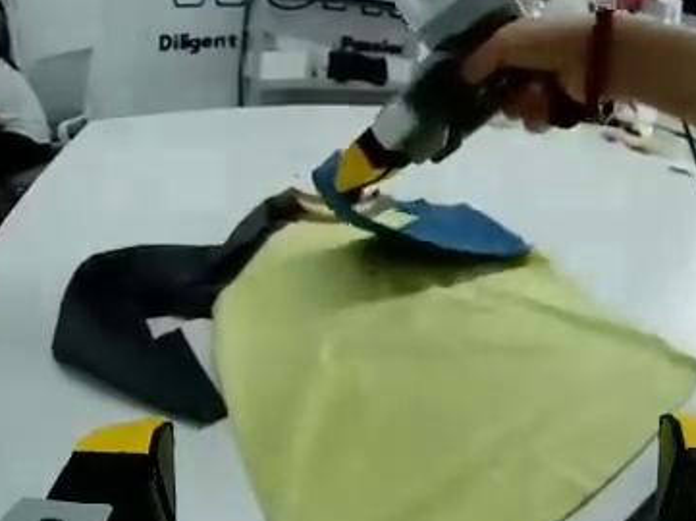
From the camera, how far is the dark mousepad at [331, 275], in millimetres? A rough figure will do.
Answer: I can't tell, because I don't see any dark mousepad.
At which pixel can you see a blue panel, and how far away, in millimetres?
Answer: [459, 228], 478 mm
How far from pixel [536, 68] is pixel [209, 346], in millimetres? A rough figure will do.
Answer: 291 mm
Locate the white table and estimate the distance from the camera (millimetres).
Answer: [141, 193], 525 mm
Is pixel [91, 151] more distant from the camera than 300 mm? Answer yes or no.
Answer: yes
